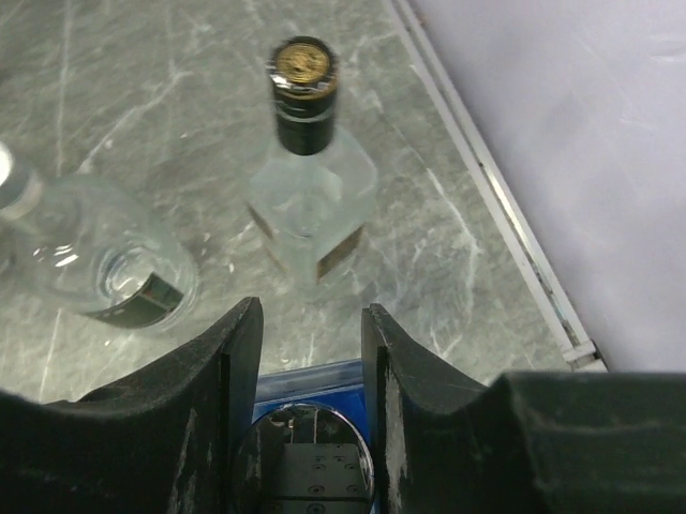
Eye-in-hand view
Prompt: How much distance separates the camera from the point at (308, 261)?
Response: approx. 31.4 cm

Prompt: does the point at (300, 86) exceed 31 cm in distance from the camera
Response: no

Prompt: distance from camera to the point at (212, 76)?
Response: approx. 50.2 cm

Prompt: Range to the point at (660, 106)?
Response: approx. 32.2 cm

